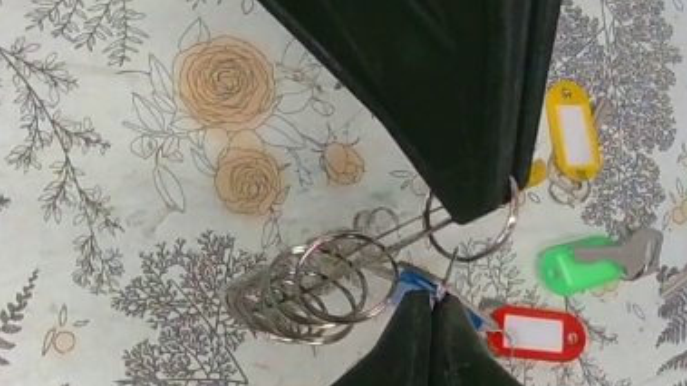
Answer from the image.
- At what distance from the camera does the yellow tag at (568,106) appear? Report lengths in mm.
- 332 mm
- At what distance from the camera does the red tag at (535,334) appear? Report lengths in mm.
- 313 mm
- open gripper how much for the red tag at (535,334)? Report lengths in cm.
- 2.1 cm
